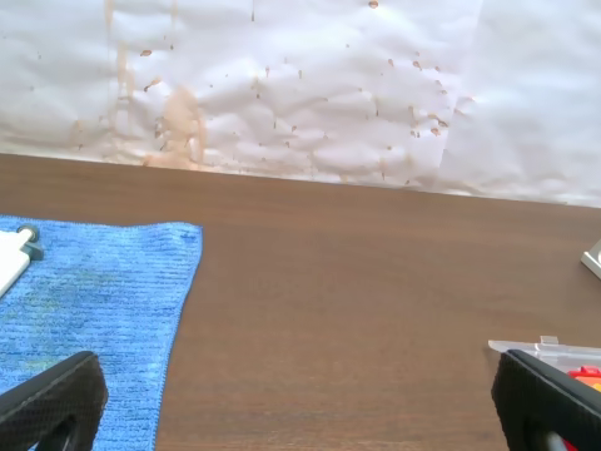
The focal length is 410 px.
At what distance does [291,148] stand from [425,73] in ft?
0.693

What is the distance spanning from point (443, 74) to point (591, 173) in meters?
0.301

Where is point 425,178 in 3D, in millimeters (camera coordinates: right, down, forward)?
(191, -72, 630)

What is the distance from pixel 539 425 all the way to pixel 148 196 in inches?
19.89

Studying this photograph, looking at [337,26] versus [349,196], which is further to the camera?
[349,196]

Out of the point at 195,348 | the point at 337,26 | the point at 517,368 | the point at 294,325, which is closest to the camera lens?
the point at 517,368

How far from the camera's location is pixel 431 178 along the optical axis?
2.070ft

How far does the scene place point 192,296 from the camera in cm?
36.0

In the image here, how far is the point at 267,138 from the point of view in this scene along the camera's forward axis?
58.7 centimetres

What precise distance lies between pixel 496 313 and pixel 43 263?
43.2 centimetres

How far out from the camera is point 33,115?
552mm

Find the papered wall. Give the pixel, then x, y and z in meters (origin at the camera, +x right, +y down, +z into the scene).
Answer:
(298, 87), at (-0.003, -0.190, 0.558)

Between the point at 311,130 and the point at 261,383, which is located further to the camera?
the point at 311,130

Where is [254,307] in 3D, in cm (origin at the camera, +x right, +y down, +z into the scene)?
(-4.1, 7.3, 36.0)

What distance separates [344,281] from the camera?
0.412m

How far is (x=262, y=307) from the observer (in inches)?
14.24

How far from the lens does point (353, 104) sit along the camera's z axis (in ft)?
1.880

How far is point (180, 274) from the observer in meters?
0.381
